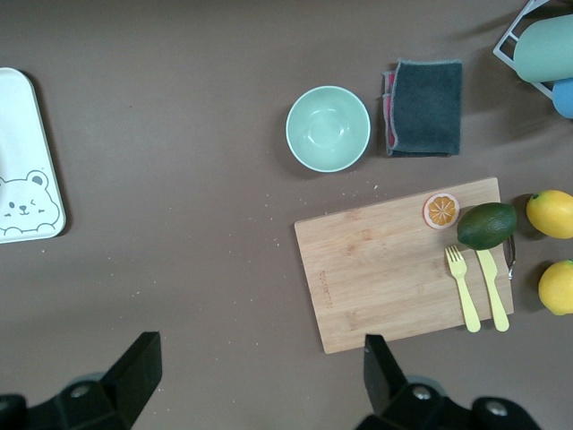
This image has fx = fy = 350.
Input: Estimate the camera's range to the point at (x=56, y=83).
Output: The estimated depth of the point at (x=56, y=83) from the camera is 53.4 cm.
Input: Report the depth value at the point at (x=259, y=235).
Output: Looking through the camera, the point at (x=259, y=235) is about 57.3 cm away.
Input: Tell me how far it is between the point at (x=56, y=83) and the point at (x=248, y=16).
Output: The real-world distance between the point at (x=56, y=83) and the point at (x=248, y=16) is approximately 31.5 cm.
Input: If you stretched a string from the point at (x=259, y=235) straight to the point at (x=283, y=64), how long would it be?
Output: Measured in 3D, the distance from the point at (x=259, y=235) to the point at (x=283, y=64) is 26.9 cm.
Input: Roughly how far is the point at (x=535, y=225) from the point at (x=273, y=231) in the actual scene?
Output: Measured in 3D, the distance from the point at (x=535, y=225) to the point at (x=273, y=231) is 41.5 cm.
